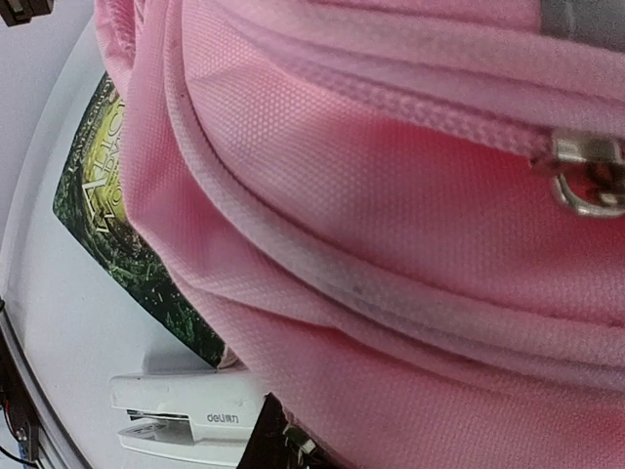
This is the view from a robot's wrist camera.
From where this photo was taken, how far away is the point at 429,165? In inches, please.
2.7 inches.
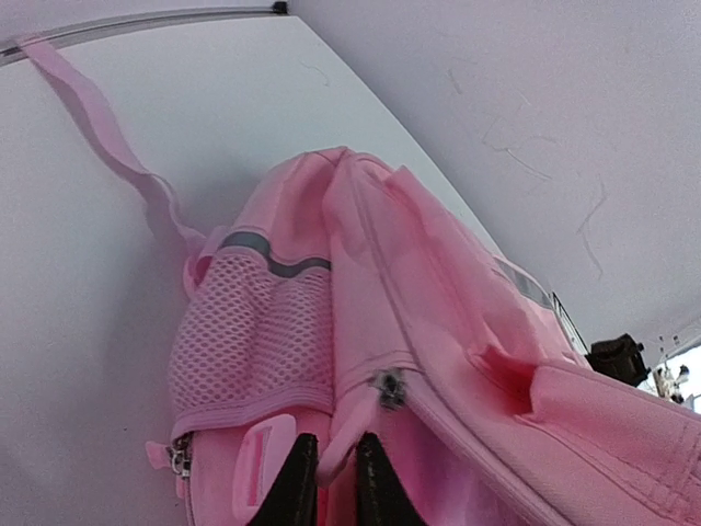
From where this photo was taken, how far away is the point at 658,277? In inches, please.
21.6 inches.
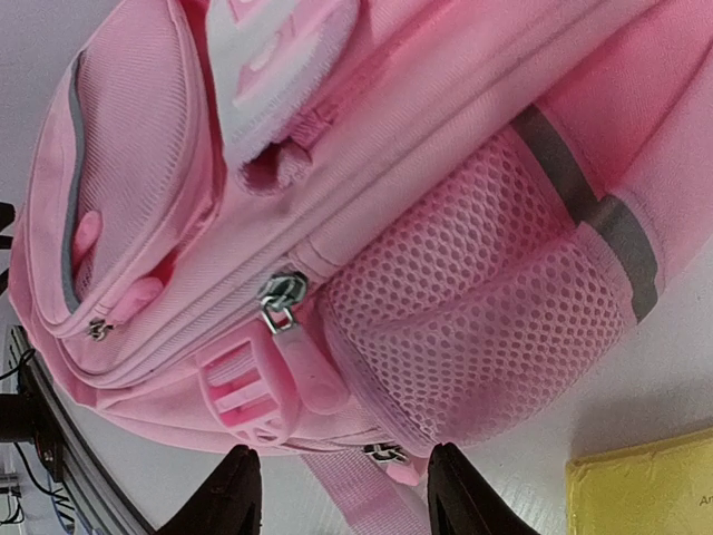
From where this photo was taken, how far away is the point at 536,313? In inches, please.
3.3 inches.
